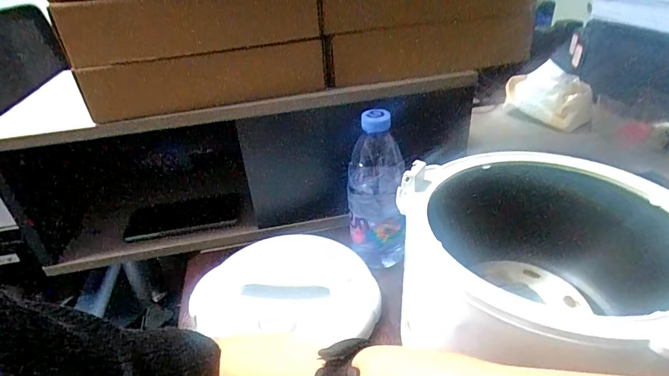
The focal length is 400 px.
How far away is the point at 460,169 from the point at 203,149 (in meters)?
0.320

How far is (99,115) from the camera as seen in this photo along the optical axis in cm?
52.0

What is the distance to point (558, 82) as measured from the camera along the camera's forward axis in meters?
0.844

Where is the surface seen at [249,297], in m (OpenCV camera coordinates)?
(-0.100, 0.129, 0.461)

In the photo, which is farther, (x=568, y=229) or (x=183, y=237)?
(x=183, y=237)

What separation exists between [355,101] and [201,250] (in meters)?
0.301

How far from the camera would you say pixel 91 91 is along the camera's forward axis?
1.661 feet

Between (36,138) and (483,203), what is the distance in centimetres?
50.4

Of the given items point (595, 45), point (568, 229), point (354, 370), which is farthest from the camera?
point (595, 45)

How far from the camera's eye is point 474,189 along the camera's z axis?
380 millimetres

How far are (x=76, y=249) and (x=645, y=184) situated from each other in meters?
0.650

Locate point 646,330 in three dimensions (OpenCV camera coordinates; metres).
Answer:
(0.165, 0.076, 0.214)

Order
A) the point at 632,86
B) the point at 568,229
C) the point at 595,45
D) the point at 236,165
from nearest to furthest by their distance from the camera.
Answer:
the point at 568,229 < the point at 236,165 < the point at 632,86 < the point at 595,45

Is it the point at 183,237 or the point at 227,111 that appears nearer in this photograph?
the point at 227,111

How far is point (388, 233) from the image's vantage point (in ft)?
1.577

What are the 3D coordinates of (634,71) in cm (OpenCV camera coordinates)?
(56.5, -22.0, 76.5)

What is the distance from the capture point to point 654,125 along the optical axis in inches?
28.82

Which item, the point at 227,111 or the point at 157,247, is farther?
the point at 157,247

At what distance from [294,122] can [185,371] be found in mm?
316

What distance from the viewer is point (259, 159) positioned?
21.58 inches

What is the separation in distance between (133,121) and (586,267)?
0.532 metres

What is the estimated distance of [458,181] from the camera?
1.222ft

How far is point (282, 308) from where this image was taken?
465 mm
